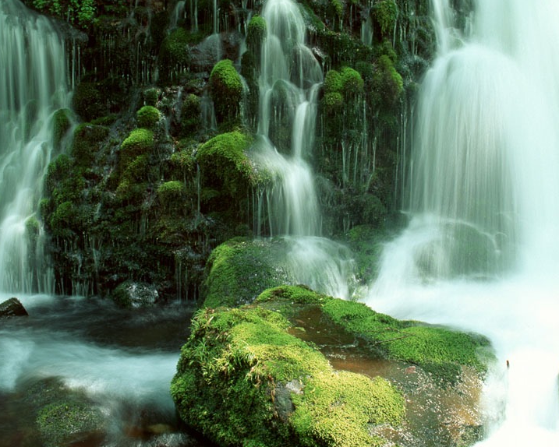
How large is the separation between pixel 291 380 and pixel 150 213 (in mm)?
4096

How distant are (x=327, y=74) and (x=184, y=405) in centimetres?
536

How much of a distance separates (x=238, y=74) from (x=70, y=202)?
2738mm

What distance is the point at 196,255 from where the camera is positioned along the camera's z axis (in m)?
7.33

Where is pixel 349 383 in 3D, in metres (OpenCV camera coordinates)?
(0.47, 1.05, 4.01)

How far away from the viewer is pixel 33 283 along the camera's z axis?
7.76 meters

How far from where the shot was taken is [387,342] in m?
4.65

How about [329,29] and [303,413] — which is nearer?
[303,413]

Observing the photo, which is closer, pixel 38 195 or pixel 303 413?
pixel 303 413

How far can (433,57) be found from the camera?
9061 millimetres

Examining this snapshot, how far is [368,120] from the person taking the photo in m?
8.36

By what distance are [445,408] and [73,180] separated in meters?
5.67

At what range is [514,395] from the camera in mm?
4446

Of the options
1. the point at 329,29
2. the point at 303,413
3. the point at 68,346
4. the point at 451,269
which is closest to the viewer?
the point at 303,413

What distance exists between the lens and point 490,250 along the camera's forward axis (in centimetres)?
749

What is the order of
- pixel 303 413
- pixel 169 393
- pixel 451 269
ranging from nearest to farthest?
1. pixel 303 413
2. pixel 169 393
3. pixel 451 269

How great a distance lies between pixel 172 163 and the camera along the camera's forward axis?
766 cm

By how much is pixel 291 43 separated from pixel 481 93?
282 centimetres

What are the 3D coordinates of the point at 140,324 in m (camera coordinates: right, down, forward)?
(-1.48, 1.08, 6.67)

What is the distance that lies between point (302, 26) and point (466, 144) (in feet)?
9.54

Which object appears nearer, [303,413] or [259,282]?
[303,413]

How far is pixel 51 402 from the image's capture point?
4799mm

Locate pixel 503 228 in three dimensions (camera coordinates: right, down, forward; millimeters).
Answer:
(3034, 67, 8033)
